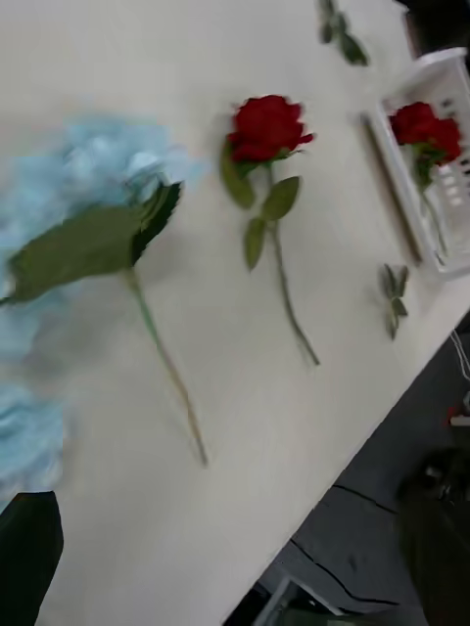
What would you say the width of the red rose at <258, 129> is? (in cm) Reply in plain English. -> Close to 8.1 cm.
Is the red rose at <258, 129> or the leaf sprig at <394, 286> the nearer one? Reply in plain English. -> Going with the red rose.
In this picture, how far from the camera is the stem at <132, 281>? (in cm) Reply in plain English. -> Close to 32.2 cm.
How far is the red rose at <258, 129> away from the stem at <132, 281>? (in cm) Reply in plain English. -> Roughly 21.4 cm in a straight line.
